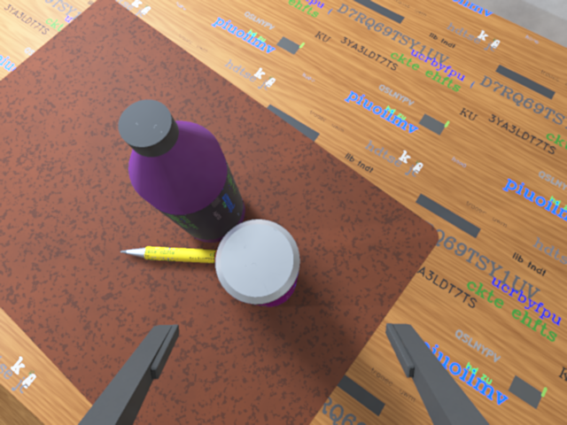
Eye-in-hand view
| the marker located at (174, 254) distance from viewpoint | 33.4 centimetres. |
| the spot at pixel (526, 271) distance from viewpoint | 33.6 centimetres. |
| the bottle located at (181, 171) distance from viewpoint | 21.6 centimetres. |
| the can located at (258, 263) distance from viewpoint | 20.9 centimetres. |
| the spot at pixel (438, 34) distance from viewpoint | 41.8 centimetres. |
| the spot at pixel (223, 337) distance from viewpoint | 32.4 centimetres. |
